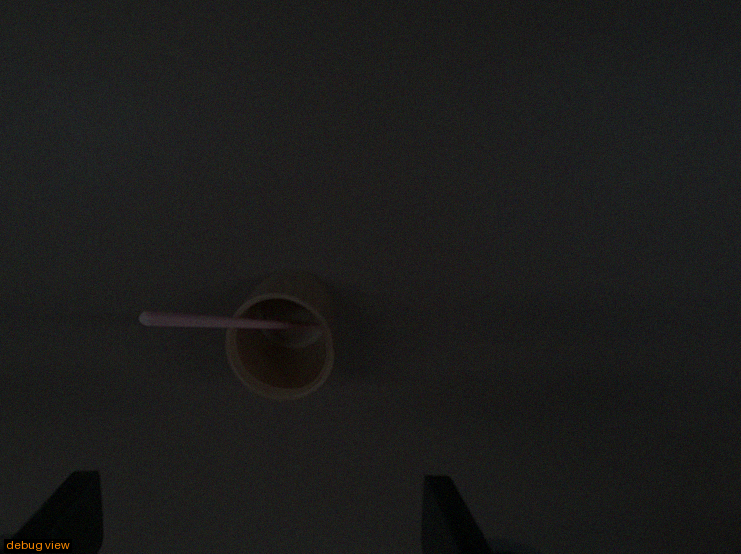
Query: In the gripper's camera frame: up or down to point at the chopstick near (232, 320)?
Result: Up
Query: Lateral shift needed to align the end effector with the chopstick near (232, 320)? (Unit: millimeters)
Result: Left by 38 mm
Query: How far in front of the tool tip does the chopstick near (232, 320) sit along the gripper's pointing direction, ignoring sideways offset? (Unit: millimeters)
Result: 229 mm
